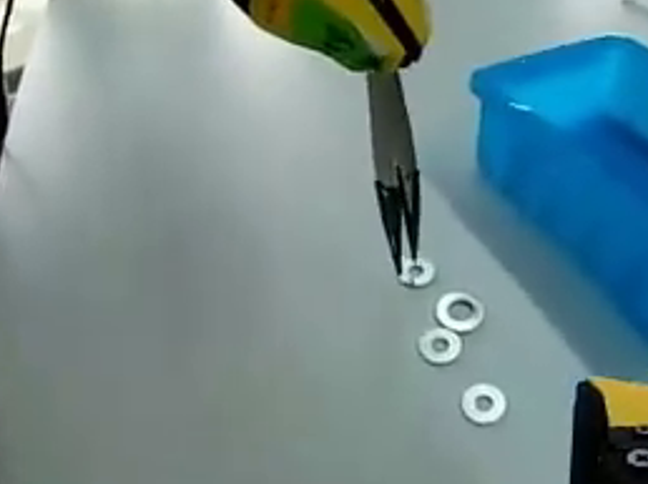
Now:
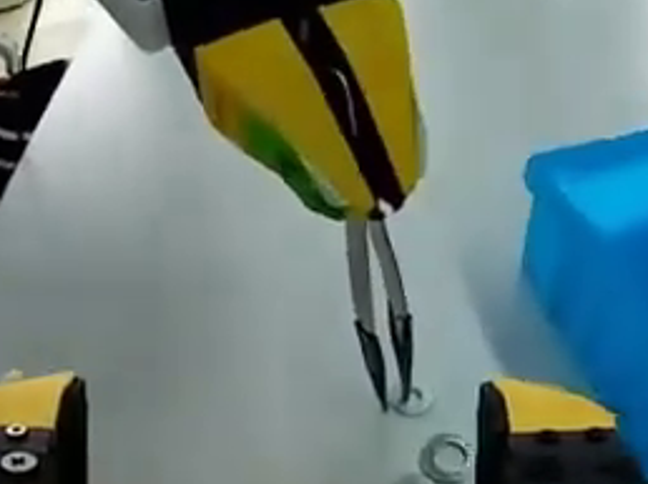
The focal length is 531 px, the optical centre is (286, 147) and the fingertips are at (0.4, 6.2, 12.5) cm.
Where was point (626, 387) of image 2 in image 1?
[586, 244]
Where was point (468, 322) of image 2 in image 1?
[445, 209]
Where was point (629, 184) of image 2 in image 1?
[558, 89]
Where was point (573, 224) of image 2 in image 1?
[519, 119]
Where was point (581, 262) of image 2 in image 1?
[529, 148]
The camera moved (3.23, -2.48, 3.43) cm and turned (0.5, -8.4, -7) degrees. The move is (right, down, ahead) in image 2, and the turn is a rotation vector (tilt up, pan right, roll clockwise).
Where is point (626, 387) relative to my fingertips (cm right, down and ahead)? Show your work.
Same point in image 1: (586, 244)
Lens distortion: too large to triangulate
Depth ≈ 13.3 cm
Right of the camera ≈ 11.0 cm
Down from the camera ≈ 7.8 cm
From the fingertips = (right, down, depth) - fingertips = (11.0, 7.8, 13.3) - (0.4, 6.2, 12.5) = (10.6, 1.6, 0.8) cm
If I closed now, would that point be between the fingertips? no
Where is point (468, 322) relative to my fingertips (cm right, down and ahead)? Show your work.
Same point in image 1: (445, 209)
Lens distortion: too large to triangulate
Depth ≈ 19.1 cm
Right of the camera ≈ 7.1 cm
Down from the camera ≈ 6.8 cm
From the fingertips = (right, down, depth) - fingertips = (7.1, 6.8, 19.1) - (0.4, 6.2, 12.5) = (6.7, 0.6, 6.6) cm
If I closed now, would that point be between the fingertips? no
